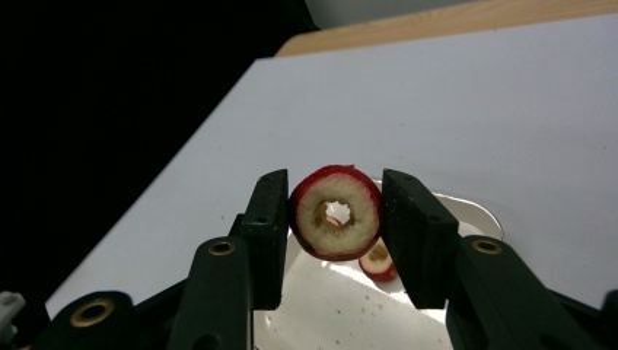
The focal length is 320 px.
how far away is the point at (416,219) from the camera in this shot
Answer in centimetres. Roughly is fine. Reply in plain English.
Relative to the camera, the point at (416,219) sits at a depth of 7 centimetres.
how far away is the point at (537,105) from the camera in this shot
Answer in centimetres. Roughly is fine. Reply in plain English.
Relative to the camera, the point at (537,105) sits at a depth of 24 centimetres.
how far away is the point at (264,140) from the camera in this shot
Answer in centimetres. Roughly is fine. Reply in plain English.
Relative to the camera, the point at (264,140) sits at a depth of 41 centimetres.
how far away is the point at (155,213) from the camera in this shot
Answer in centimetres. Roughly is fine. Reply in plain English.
Relative to the camera, the point at (155,213) sits at a depth of 44 centimetres.
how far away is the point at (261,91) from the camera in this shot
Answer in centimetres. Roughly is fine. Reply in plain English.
Relative to the camera, the point at (261,91) sits at a depth of 51 centimetres.
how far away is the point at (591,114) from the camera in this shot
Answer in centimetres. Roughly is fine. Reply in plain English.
Relative to the camera, the point at (591,114) sits at a depth of 22 centimetres.
